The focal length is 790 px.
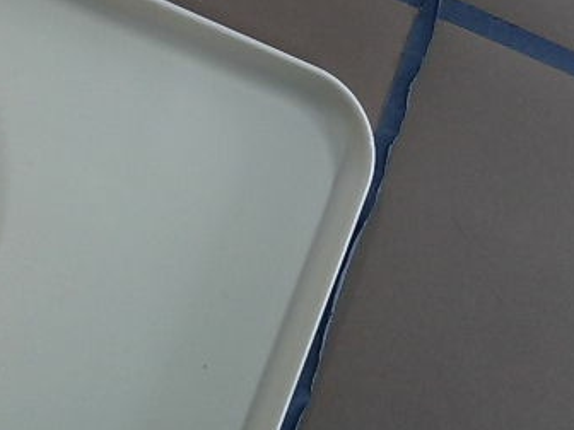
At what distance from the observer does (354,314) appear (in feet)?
1.024

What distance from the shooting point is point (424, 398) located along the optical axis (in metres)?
0.319

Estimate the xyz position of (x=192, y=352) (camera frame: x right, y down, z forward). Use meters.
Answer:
(-0.035, 0.050, 0.297)

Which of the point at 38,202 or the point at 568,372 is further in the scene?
the point at 568,372

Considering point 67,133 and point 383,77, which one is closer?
point 67,133

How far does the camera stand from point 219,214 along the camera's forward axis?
0.298 metres

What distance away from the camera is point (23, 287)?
0.285m

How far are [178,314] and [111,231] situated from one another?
0.129 feet

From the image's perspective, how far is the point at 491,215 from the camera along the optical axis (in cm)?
32.3

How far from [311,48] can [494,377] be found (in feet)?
0.499

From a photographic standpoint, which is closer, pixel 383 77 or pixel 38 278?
pixel 38 278

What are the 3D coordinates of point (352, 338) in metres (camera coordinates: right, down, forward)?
(0.026, 0.048, 0.312)

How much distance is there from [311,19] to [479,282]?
12.5 centimetres

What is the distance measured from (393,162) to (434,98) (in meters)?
0.032

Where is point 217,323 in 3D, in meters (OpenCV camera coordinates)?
(-0.026, 0.040, 0.299)

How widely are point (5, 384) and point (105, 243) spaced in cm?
5.9

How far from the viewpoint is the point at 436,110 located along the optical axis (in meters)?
0.318

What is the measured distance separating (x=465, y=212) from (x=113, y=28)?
0.155m

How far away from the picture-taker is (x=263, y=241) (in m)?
0.302

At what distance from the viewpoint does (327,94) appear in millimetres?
301

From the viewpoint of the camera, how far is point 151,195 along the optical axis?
29.3 cm
